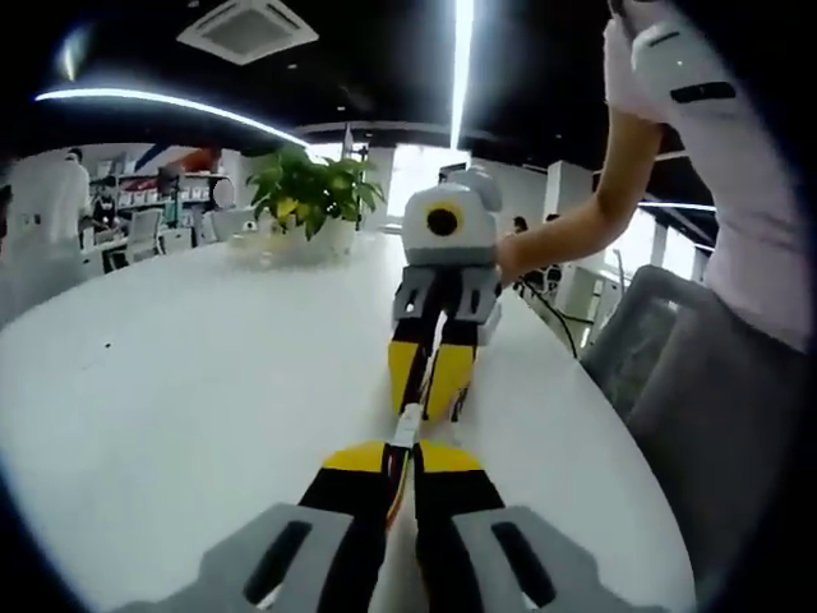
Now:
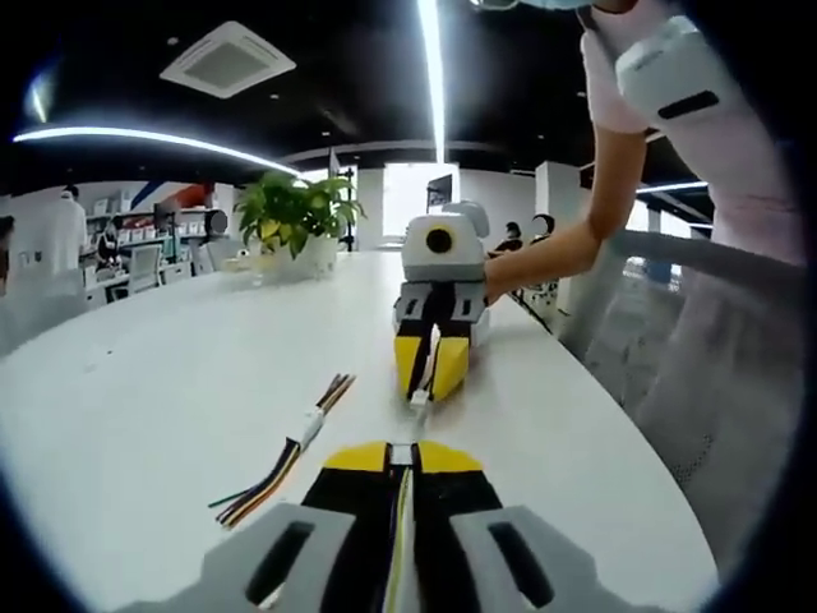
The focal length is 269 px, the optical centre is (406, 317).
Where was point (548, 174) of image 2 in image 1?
[560, 174]
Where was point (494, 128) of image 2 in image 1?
[511, 119]
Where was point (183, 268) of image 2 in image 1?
[183, 234]
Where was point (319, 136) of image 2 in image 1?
[334, 110]
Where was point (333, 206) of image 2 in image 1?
[355, 188]
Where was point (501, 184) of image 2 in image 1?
[513, 178]
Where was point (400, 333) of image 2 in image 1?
moved
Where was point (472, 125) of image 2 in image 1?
[490, 114]
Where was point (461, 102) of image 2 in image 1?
[480, 89]
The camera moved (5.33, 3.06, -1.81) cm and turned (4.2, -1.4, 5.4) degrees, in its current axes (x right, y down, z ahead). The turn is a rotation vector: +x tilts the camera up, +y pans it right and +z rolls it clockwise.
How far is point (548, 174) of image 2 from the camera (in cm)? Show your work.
Same point in image 1: (560, 174)
Lens distortion: too large to triangulate
Estimated depth ~ 399.1 cm
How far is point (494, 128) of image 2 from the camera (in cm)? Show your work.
Same point in image 1: (511, 119)
Lens distortion: too large to triangulate
Estimated depth ~ 338.4 cm
